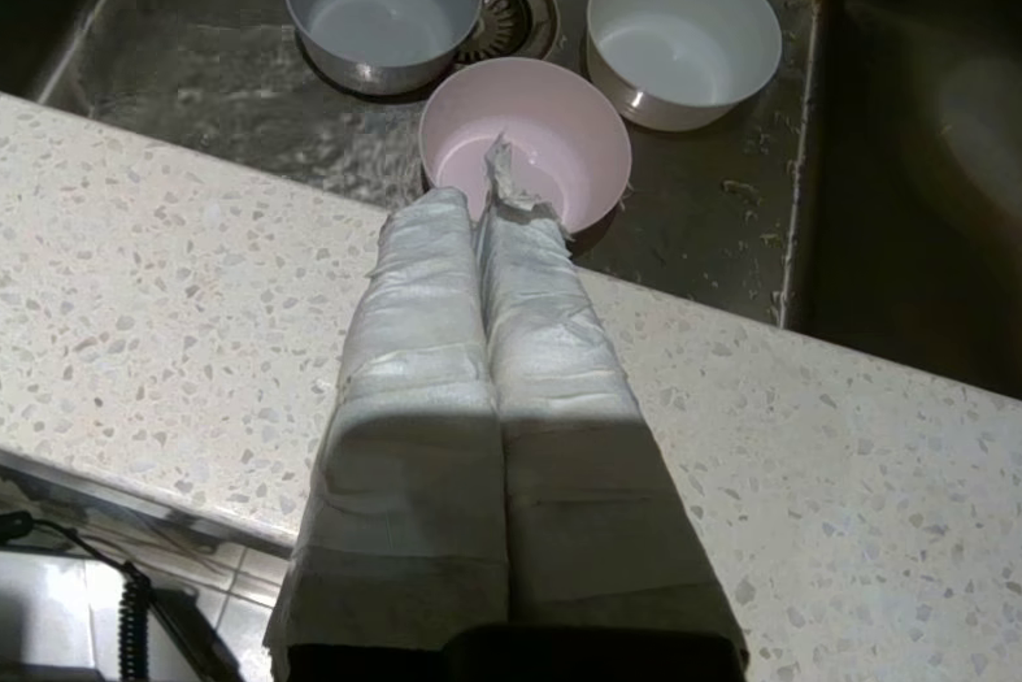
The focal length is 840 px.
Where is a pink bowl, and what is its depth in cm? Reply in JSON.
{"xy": [516, 98], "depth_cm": 52.6}
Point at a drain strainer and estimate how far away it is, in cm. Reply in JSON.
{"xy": [516, 30], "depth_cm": 56.7}
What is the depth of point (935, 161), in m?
0.41
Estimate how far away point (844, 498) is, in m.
0.22
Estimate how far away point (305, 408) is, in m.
0.22
